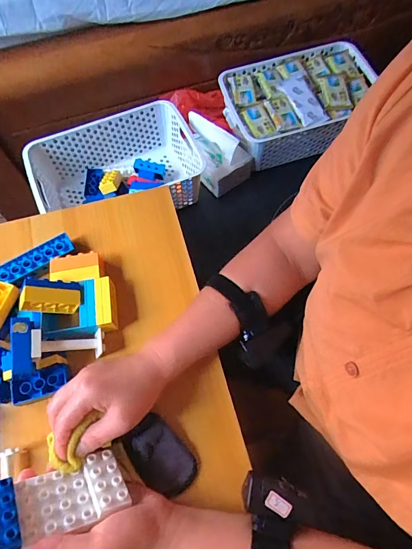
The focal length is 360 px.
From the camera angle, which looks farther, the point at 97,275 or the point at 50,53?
the point at 50,53

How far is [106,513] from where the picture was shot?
339 mm

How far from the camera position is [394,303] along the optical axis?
0.851 feet

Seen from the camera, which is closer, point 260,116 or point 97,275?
point 97,275

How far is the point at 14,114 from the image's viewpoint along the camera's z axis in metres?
0.765

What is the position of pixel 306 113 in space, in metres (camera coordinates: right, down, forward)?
(0.201, -0.325, 0.727)

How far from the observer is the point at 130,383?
1.234 ft

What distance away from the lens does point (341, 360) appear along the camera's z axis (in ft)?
1.013

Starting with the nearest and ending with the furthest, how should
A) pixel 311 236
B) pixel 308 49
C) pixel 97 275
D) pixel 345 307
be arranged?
pixel 345 307
pixel 311 236
pixel 97 275
pixel 308 49

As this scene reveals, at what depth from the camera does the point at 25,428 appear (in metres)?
0.430

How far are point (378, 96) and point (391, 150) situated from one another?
0.042 metres

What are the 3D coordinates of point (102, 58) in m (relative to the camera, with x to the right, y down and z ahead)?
(-0.210, -0.440, 0.735)

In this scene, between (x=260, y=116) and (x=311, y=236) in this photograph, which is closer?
(x=311, y=236)

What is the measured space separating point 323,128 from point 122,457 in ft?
2.249

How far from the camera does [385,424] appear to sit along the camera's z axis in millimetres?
273

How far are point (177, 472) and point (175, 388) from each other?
0.294 ft

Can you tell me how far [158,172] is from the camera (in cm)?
78.5

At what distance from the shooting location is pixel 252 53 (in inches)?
32.18

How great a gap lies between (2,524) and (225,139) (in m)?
0.657

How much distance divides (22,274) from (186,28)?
618mm

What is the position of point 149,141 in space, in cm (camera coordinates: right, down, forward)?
(-12.8, -30.0, 81.9)

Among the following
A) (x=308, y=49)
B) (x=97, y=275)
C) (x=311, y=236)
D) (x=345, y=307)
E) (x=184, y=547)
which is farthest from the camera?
(x=308, y=49)

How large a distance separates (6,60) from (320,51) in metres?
0.663
